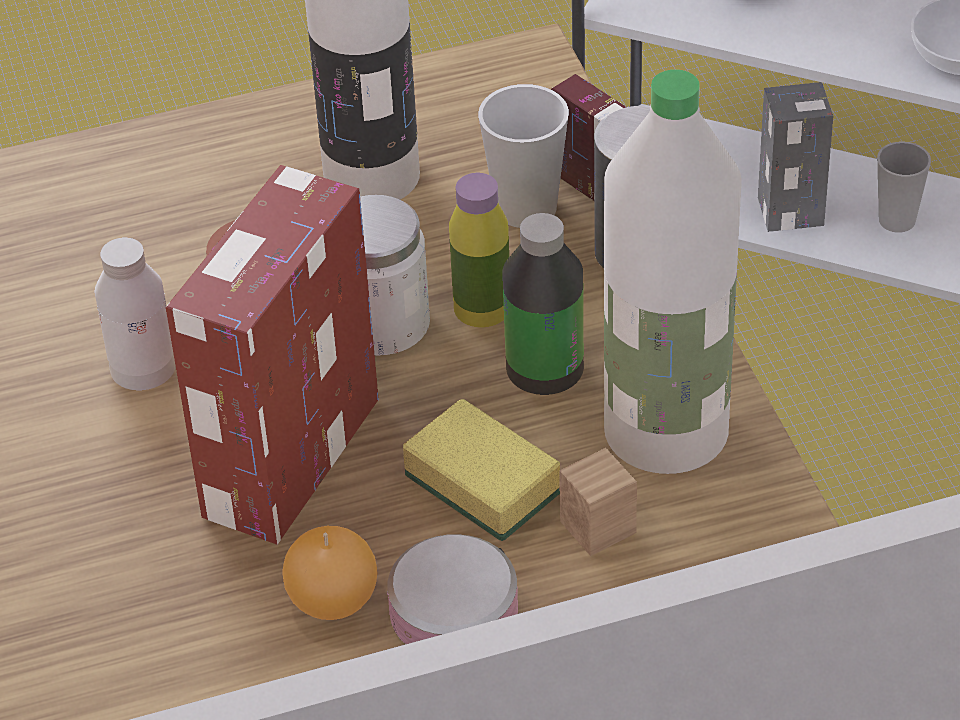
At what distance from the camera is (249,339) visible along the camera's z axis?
1.58 m

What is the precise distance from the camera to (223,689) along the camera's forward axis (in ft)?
5.38

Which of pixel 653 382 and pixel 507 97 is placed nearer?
pixel 653 382

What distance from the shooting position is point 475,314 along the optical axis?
6.090 feet

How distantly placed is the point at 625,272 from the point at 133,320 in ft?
1.21

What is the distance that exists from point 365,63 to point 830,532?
72.8 cm

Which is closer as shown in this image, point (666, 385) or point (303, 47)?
point (666, 385)

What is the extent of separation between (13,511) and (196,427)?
0.557ft

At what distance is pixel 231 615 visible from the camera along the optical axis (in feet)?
5.52

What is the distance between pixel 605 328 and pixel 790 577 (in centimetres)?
49.1

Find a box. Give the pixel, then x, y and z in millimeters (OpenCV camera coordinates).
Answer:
(275,352), at (-132, -5, 1626)

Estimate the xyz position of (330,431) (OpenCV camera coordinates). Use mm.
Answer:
(-104, 50, 1750)

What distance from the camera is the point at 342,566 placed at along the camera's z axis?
163.9cm

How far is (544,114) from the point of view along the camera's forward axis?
1.92 metres

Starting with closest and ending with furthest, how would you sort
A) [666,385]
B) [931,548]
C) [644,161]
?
1. [931,548]
2. [644,161]
3. [666,385]

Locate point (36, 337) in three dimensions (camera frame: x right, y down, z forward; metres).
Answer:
(-0.329, -0.017, 1.874)

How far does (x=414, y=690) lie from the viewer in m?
1.21

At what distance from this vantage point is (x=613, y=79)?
3.50 m
